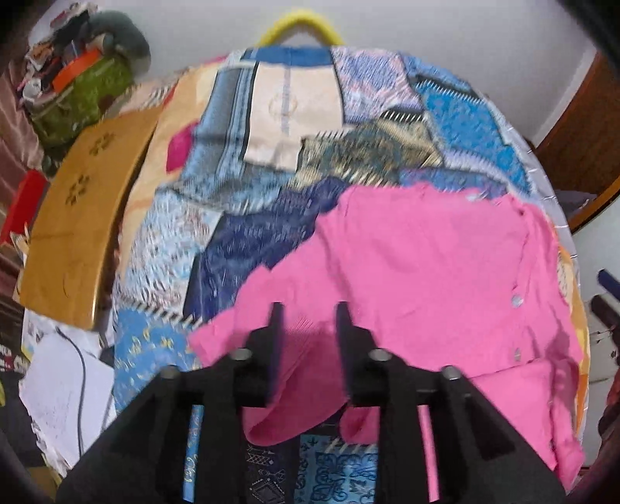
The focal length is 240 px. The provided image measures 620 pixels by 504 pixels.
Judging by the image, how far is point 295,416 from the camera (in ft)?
0.462

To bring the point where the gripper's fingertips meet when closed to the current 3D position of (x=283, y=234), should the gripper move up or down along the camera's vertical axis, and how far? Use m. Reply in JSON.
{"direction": "up", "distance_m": 0.051}

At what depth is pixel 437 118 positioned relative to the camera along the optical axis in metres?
0.351

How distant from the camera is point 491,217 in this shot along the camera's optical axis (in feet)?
0.718

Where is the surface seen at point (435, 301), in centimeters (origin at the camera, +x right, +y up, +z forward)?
(10.6, -4.3, 18.0)

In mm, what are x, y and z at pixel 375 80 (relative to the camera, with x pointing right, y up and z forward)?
(136, 354, 393)

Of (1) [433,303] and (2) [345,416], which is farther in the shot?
(1) [433,303]

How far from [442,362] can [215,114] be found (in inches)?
17.91

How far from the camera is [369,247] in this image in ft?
0.647

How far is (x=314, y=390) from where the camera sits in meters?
0.146

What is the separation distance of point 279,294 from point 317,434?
0.120m

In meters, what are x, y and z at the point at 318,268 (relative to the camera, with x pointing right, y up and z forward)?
(0.007, -0.015, 0.201)

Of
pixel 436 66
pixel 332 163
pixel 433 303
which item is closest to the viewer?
pixel 433 303

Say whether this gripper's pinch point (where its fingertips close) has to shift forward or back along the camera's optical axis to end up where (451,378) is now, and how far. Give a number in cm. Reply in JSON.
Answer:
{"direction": "back", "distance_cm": 6.9}

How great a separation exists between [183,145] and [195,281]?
238 mm

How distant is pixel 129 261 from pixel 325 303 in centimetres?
23.0

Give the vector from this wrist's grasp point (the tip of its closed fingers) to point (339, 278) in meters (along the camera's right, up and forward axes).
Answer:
(0.024, 0.012, 0.065)

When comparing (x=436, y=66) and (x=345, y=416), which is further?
(x=436, y=66)

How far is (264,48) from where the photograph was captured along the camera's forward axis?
17.67 inches

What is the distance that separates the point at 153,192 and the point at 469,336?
0.411 m

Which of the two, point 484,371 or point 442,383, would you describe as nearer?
point 442,383

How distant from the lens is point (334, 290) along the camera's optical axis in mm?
190

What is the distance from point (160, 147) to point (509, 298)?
0.541 meters

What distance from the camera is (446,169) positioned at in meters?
0.281

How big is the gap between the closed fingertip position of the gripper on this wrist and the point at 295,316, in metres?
0.052

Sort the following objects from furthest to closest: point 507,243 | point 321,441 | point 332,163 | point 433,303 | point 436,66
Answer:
1. point 436,66
2. point 332,163
3. point 507,243
4. point 433,303
5. point 321,441

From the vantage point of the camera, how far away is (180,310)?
200 mm
